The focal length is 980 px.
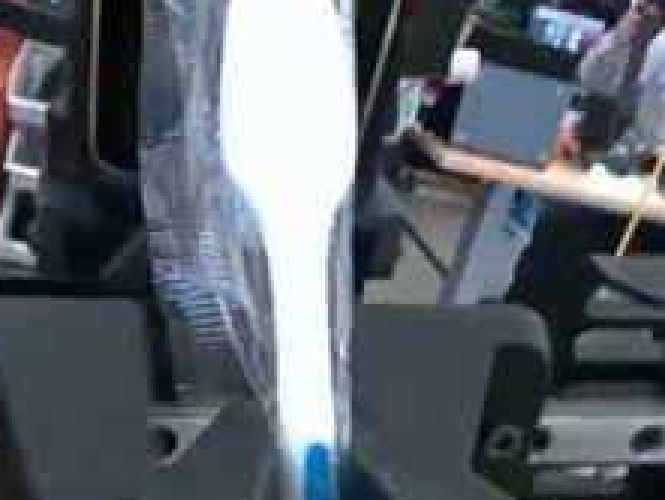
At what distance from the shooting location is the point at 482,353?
0.143 meters

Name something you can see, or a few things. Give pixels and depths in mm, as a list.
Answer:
- brush [269, 85]: 117 mm

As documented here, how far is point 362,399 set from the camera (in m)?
0.133

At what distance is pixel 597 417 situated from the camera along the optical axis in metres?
0.164

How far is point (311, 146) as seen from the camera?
0.373ft

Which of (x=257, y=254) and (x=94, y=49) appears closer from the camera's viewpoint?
(x=257, y=254)

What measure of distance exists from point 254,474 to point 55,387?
0.050 meters

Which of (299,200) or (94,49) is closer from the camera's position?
(299,200)

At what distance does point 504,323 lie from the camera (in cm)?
14.6

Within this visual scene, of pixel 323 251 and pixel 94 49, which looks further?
pixel 94 49

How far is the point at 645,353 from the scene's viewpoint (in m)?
0.168

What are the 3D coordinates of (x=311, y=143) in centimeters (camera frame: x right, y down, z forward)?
(-0.3, -1.2, 11.4)

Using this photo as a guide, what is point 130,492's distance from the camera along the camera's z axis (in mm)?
120

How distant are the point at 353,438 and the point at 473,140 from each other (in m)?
2.134

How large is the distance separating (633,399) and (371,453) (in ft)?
0.302

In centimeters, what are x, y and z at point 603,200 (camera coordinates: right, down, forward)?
(56.5, -10.4, 217.0)

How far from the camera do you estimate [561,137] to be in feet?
7.827

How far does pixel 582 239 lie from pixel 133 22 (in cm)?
248.2
